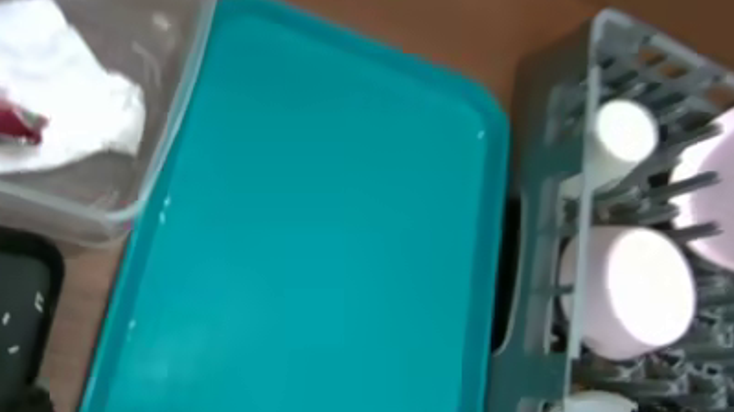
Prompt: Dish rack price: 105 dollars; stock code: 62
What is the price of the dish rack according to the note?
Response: The dish rack's price is 105 dollars.

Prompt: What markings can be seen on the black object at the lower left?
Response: It has a few small white marks on it.

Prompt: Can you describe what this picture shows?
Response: A blurry view from above of a teal tray on a brown surface, with a clear plastic container on one side and a grey rack holding pale cups or dishes on the other.

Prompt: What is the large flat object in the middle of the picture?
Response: A teal tray

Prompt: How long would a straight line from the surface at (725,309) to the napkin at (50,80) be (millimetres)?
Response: 666 mm

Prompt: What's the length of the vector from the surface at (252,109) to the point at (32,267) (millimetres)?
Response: 204 mm

